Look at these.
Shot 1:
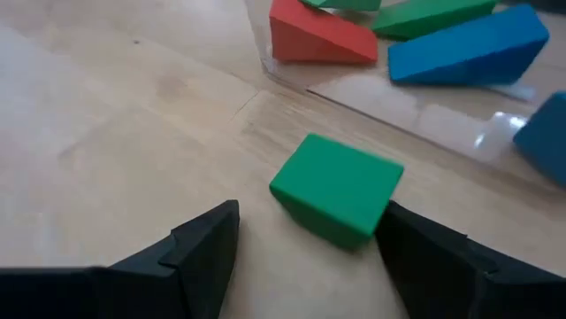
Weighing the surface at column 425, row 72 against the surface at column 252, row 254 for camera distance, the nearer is the surface at column 252, row 254.
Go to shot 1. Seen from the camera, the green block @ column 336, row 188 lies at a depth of nine centimetres.
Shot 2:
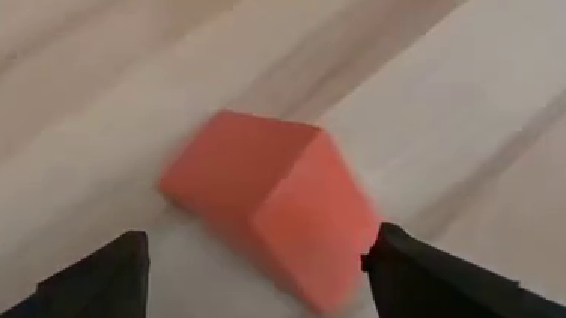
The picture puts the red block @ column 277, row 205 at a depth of eleven centimetres.
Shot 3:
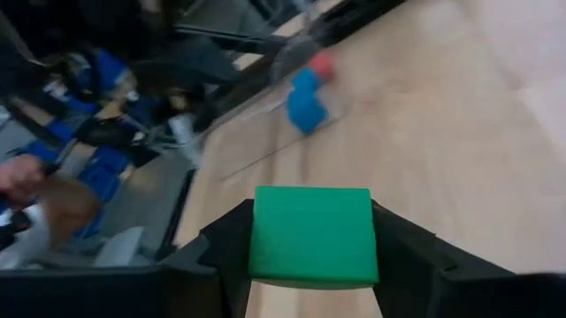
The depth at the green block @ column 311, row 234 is nine centimetres.
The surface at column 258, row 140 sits forty-one centimetres from the camera.
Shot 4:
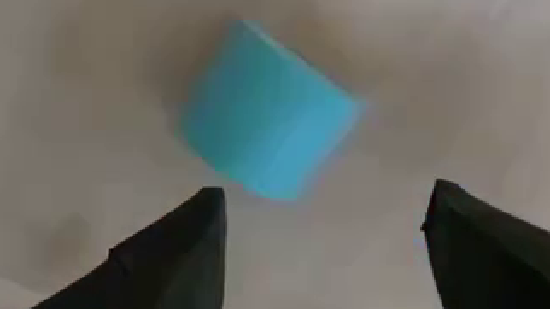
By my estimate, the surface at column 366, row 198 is fifteen centimetres from the camera.
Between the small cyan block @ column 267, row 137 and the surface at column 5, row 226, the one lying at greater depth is the surface at column 5, row 226.
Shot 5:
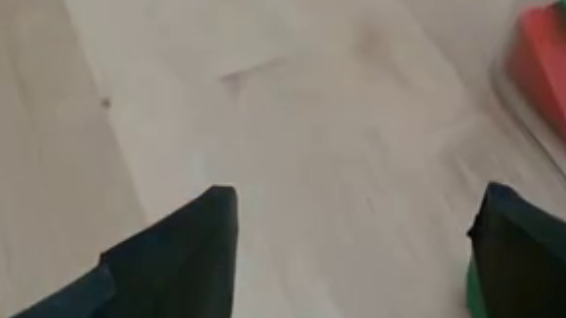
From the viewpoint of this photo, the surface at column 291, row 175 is twenty-four centimetres away.
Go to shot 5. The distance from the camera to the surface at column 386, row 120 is twenty-six centimetres.
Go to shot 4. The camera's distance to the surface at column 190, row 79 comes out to fourteen centimetres.
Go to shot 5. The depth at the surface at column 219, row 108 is twenty-five centimetres.
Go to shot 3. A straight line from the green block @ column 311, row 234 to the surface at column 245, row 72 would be forty-nine centimetres long.
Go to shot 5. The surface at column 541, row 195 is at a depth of twenty-four centimetres.
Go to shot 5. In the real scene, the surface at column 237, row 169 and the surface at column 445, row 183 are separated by eight centimetres, point to point.
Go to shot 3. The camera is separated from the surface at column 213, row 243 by seven centimetres.
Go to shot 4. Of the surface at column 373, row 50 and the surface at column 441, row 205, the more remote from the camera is the surface at column 373, row 50.
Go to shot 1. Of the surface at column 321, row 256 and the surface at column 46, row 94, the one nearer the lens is the surface at column 321, row 256.
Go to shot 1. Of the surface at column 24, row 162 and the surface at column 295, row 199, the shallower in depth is the surface at column 295, row 199.
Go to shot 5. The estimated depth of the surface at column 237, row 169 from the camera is twenty-four centimetres.
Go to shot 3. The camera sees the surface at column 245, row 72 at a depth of fifty-three centimetres.
